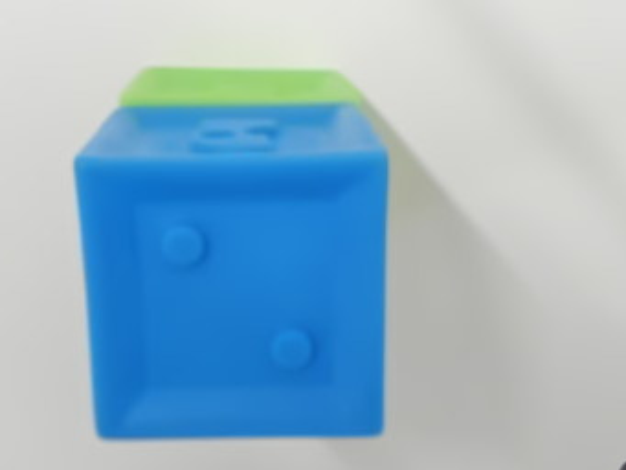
- Distance of pixel (250, 74) from the lens, in centimeters? A rough figure will do.
= 25
- Looking at this photo, would you say pixel (536, 125) is nearer to the camera than pixel (250, 109)?
= Nope
- depth of pixel (52, 408)
Use centimeters. A rough figure will do.
= 28
- Please verify whether the lens is less than 10 cm from pixel (496, 81).
= Nope
- What's the distance to pixel (514, 37) from the camera position, in centimeters? A rough figure will do.
= 26
- Along the viewing direction, how far away is pixel (485, 421), in centimeters? A rough figure will do.
= 29
- Pixel (485, 421) and pixel (250, 109): distance, in centimeters? A rough figure will do.
= 14
